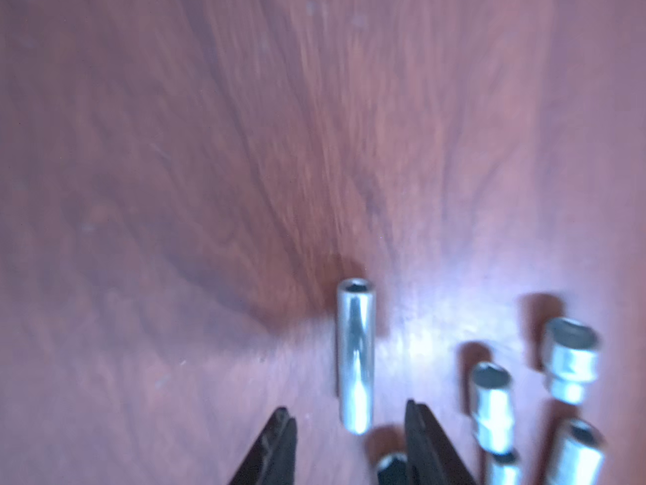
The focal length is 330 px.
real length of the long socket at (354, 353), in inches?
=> The estimate for the length of the long socket at (354, 353) is 2.0 in.
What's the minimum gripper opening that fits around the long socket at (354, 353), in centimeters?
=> The true width of the long socket at (354, 353) is 1.2 cm.
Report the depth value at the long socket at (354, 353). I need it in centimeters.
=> Along the camera's viewing axis, the long socket at (354, 353) is 10.6 cm out.
